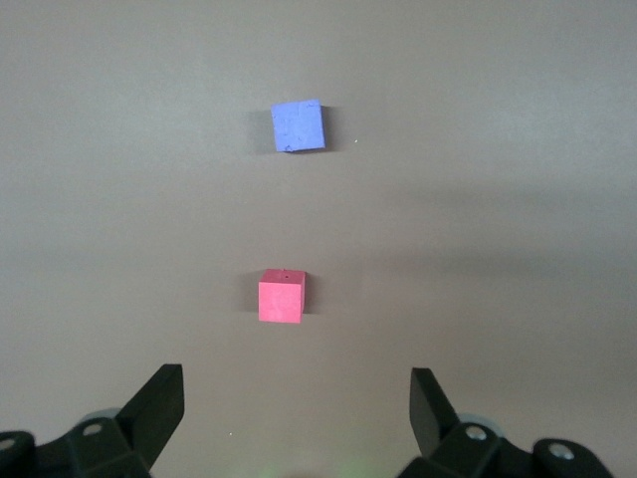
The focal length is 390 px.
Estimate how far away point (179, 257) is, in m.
0.596
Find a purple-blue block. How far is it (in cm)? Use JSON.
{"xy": [297, 119], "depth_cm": 48.6}
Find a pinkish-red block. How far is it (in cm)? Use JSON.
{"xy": [282, 288], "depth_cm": 53.8}
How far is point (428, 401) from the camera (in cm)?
12.5
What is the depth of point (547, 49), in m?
0.506
